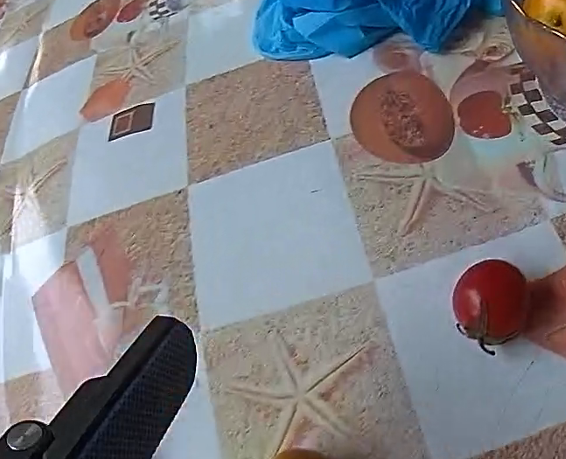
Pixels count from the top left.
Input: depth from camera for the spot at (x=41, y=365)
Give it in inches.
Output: 8.0 in
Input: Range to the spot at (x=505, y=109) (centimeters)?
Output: 19.9 cm
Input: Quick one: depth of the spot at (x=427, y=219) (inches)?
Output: 7.3 in
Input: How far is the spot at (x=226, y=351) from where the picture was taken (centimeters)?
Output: 18.3 cm
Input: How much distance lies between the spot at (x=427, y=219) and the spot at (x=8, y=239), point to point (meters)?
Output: 0.203 m
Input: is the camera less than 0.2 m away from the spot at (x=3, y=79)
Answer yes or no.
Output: no
